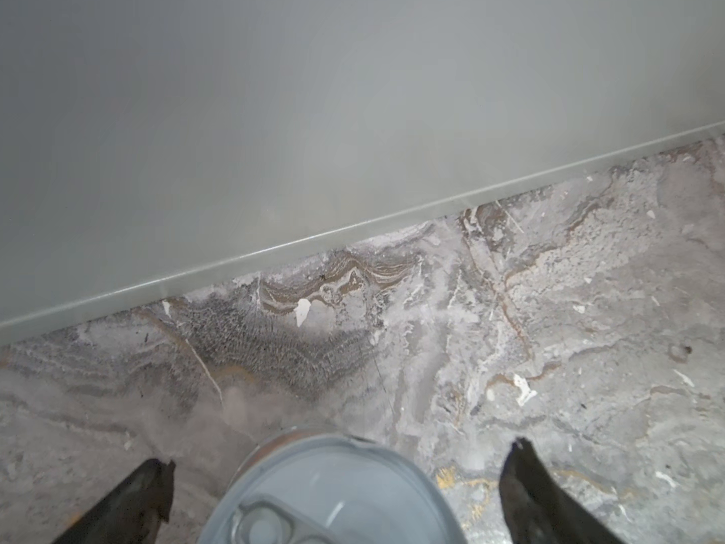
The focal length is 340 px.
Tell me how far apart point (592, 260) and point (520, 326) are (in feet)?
0.224

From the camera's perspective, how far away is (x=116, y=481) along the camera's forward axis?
12.3 centimetres

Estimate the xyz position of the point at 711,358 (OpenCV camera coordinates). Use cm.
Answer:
(20.3, 4.7, 21.8)

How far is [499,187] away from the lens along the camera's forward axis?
0.207 meters

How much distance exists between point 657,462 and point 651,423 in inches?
0.69

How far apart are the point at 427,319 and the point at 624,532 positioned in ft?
0.424

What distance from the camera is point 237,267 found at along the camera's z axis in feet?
0.518

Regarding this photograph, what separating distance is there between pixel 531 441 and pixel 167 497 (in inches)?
6.37

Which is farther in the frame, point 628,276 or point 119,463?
point 628,276

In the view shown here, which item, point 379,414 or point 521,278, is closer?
point 379,414

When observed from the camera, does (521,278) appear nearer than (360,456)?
No

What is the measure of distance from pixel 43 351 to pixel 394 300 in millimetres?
158

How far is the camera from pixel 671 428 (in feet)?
0.641

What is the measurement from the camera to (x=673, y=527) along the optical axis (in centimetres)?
17.8

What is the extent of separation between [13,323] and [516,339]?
0.227 metres

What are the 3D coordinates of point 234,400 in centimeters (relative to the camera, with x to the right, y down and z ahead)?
(-5.7, 5.3, 14.3)

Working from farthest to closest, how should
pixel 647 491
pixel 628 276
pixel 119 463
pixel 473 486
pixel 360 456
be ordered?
pixel 628 276
pixel 647 491
pixel 473 486
pixel 119 463
pixel 360 456

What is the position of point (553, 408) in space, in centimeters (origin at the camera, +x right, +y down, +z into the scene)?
(9.6, 6.5, 18.1)

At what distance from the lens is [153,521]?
0.079m

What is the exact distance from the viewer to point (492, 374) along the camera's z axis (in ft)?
0.585

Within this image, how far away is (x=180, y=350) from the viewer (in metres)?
0.143

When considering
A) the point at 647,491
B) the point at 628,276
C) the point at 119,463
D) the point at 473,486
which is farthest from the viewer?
the point at 628,276

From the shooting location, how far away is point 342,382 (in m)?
0.157
